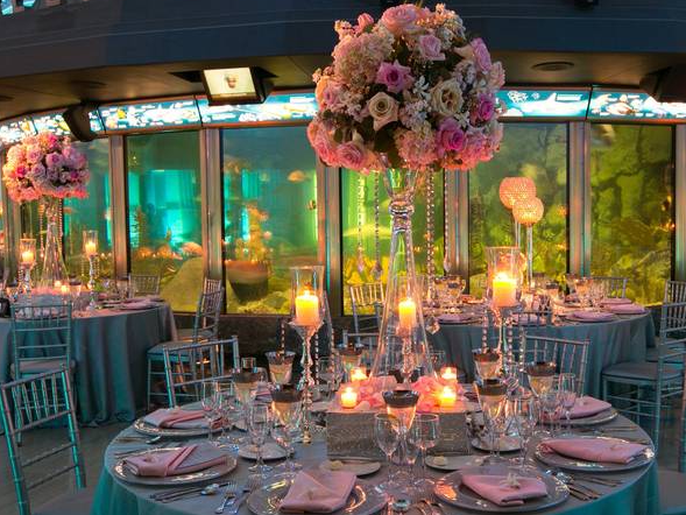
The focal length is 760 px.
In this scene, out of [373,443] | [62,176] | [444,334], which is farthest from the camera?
[62,176]

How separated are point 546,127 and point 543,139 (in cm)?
13

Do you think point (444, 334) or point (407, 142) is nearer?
point (407, 142)

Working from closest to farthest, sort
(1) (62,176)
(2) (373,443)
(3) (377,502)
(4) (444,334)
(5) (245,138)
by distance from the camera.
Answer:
(3) (377,502) → (2) (373,443) → (4) (444,334) → (1) (62,176) → (5) (245,138)

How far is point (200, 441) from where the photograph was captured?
2747 mm

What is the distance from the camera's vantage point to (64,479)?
15.9 ft

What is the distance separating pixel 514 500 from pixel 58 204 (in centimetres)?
589

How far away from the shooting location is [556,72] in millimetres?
7505

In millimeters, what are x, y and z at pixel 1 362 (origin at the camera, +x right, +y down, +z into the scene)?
(-2631, 816, 6073)

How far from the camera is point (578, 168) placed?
8425 mm

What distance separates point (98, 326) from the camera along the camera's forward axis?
6.27 meters

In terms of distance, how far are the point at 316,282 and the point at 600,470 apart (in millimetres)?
1346

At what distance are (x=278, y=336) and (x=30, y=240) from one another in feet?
8.81

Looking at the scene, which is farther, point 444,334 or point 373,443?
point 444,334

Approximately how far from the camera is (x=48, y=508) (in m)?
2.96

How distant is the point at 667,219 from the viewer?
882 centimetres

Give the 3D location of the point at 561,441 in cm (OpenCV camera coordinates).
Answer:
(72, 61, 248)

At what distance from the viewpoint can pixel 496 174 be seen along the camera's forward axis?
27.6 ft

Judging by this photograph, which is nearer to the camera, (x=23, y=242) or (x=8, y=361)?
(x=8, y=361)

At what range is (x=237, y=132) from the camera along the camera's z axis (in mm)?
8765

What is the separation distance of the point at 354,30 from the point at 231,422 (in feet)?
4.82

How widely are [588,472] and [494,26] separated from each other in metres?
4.82

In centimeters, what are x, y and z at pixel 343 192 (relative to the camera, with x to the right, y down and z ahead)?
(1, -72, 849)
